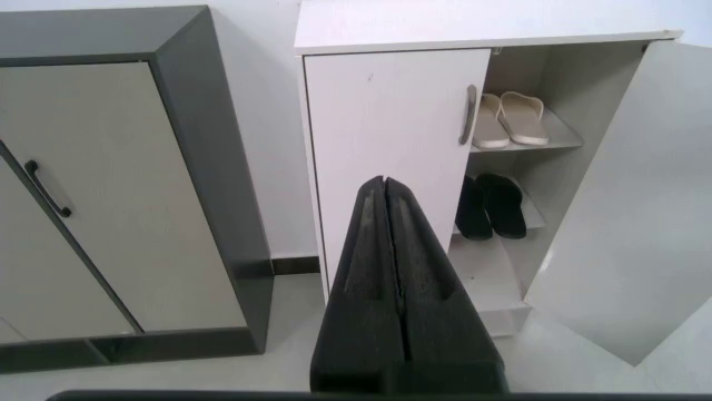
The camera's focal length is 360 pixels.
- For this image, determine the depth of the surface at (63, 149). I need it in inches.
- 20.6 in
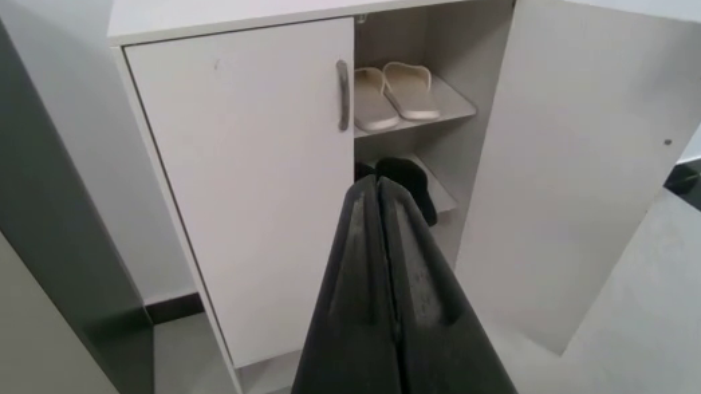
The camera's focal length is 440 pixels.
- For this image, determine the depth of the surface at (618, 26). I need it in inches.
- 20.8 in
